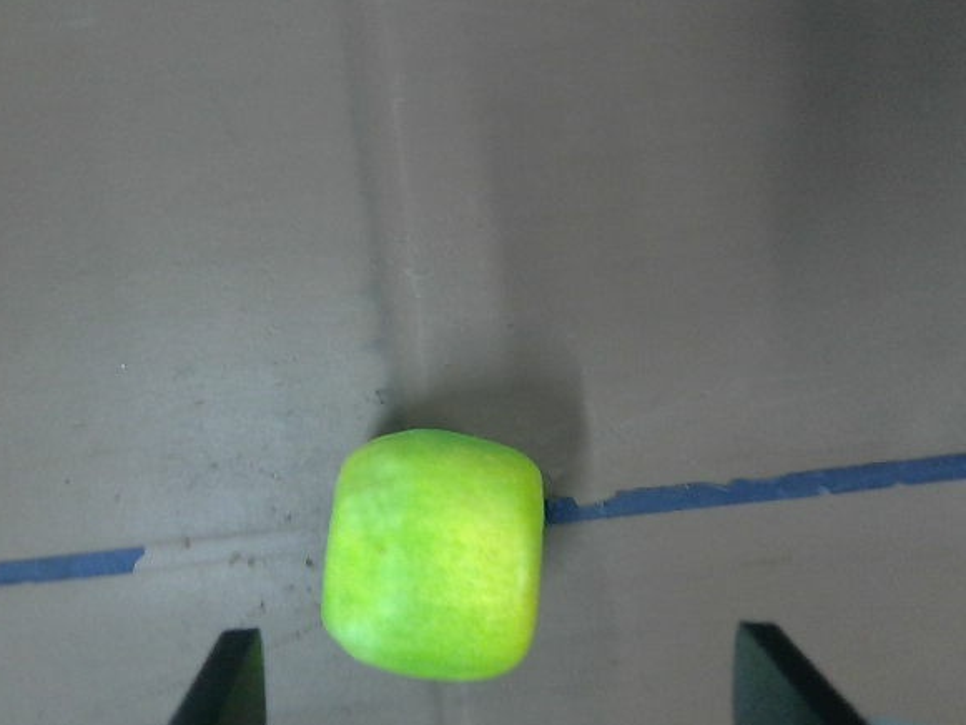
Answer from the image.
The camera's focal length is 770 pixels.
Query: Left or right of the gripper: the green apple?
Result: left
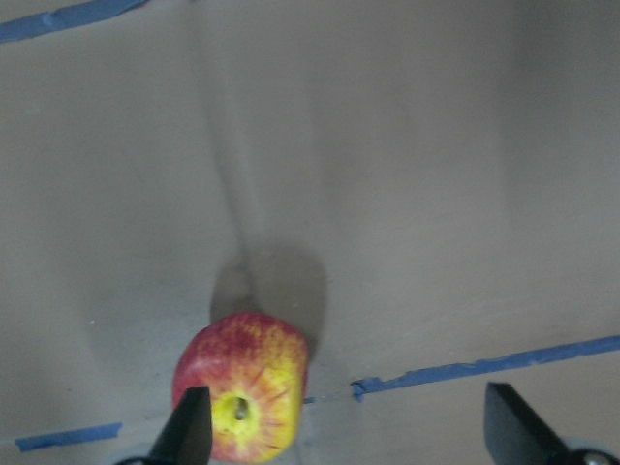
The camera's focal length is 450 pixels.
Query: Left or right of the gripper: the apple?
Result: left
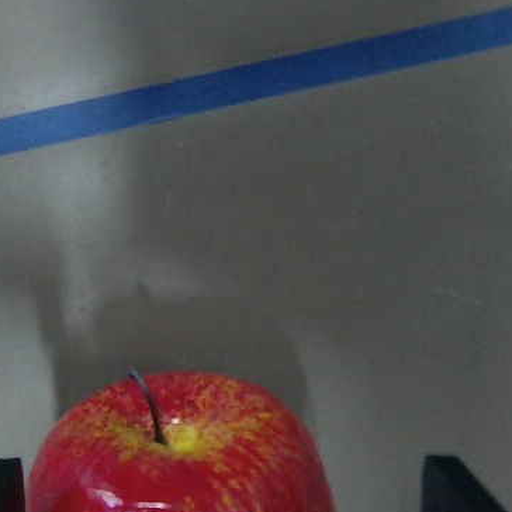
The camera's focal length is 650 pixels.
Query: Left or right of the gripper: the apple?
Result: left
